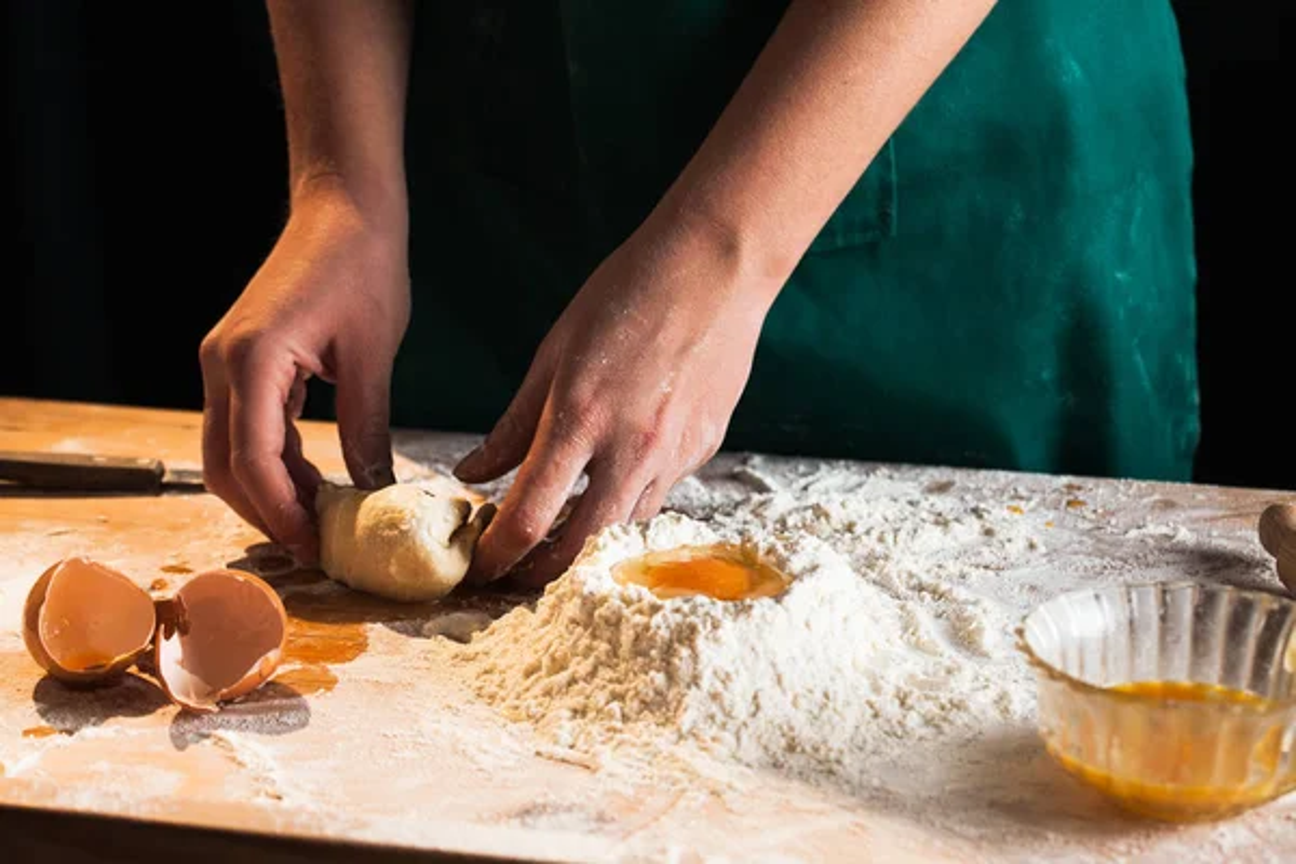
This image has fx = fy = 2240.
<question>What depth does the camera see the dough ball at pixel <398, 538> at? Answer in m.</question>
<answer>about 0.903m</answer>
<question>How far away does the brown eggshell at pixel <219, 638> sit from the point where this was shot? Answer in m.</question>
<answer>about 0.842m</answer>
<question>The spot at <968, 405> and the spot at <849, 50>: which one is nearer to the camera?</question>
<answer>the spot at <849, 50></answer>
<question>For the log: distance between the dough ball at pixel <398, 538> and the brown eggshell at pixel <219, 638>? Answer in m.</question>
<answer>about 0.093m</answer>
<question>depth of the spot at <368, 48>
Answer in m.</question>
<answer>about 1.075m</answer>
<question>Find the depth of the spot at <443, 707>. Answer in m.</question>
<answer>about 0.825m</answer>
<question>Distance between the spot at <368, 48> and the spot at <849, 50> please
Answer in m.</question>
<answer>about 0.264m</answer>
